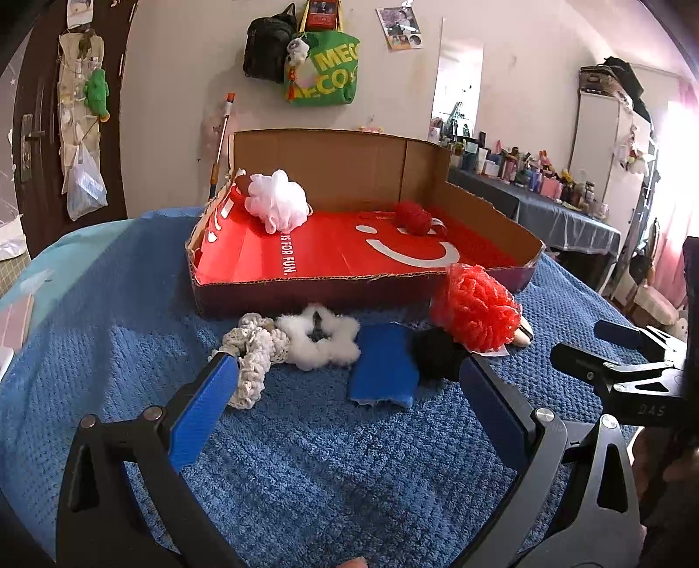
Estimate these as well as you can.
Operator: Seen from the camera, does reaching the blue sponge at (384, 373) from its left put the hand between the white fluffy scrunchie at (261, 346) and the blue sponge at (384, 373)?
Robot: yes
Operator: Sliding the white fluffy scrunchie at (261, 346) straight sideways in the image until it meets the blue sponge at (384, 373), which direction would it travel: left or right?
Robot: right
Operator: Scanning this image left to right, as in English, would you reach the red yarn ball at (472, 306) after or before the centre?
Robot: after
